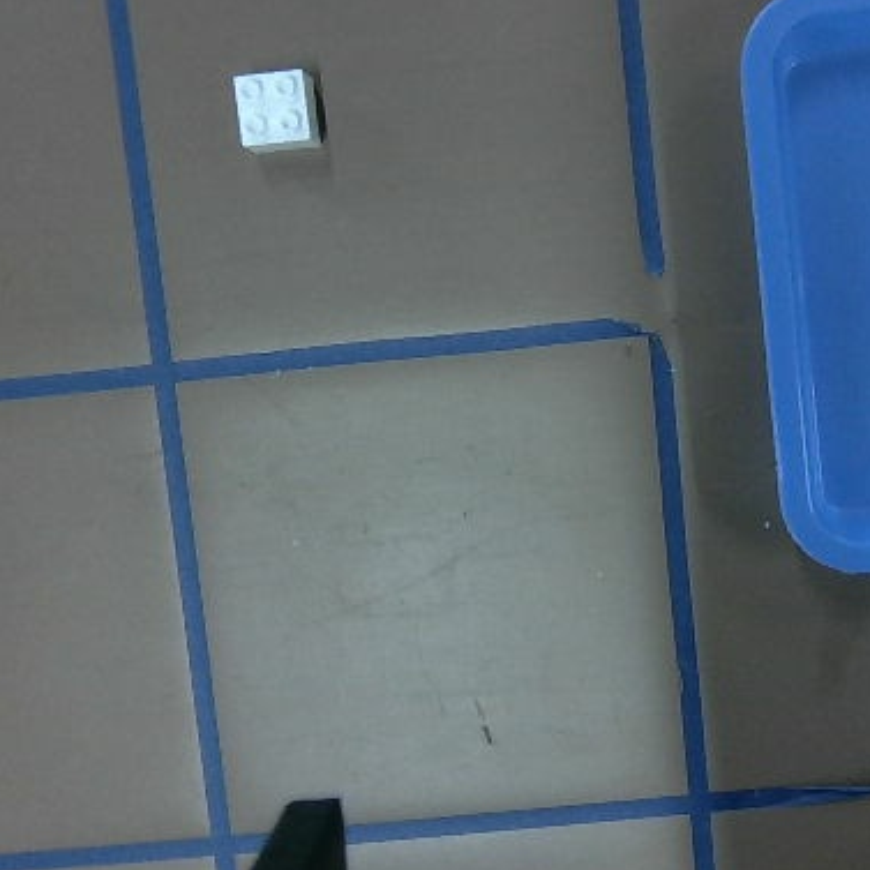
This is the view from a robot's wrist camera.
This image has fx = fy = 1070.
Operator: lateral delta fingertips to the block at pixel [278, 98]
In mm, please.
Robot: left 161
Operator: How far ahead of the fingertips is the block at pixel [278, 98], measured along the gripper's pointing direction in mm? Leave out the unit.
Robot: 353
